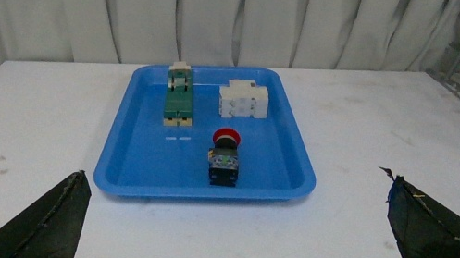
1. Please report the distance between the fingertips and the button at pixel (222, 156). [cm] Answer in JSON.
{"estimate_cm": 36.3}
